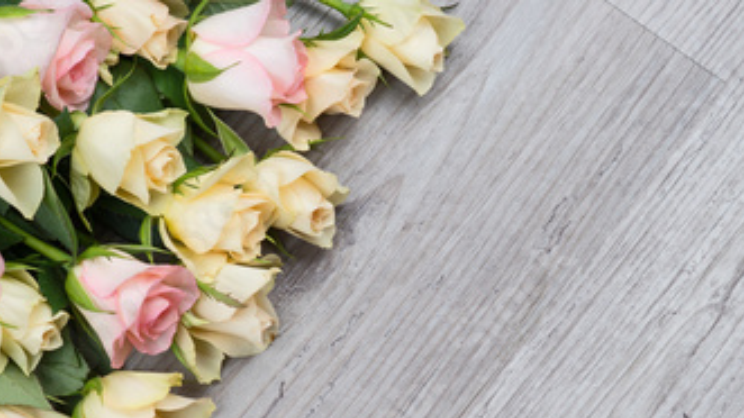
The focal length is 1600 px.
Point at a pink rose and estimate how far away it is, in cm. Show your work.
Pixel: (135, 302)
Edge pixels: (73, 293), (183, 313)
Apparent span = sqrt((183 - 73)^2 + (313 - 293)^2) = 112 px
True span ≈ 4.1 cm
Depth = focal length * true span / apparent span = 1600 * 4.1 / 112 = 58.6 cm
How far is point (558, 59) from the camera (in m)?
0.640
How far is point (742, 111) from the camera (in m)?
0.639
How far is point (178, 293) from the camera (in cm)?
58.2
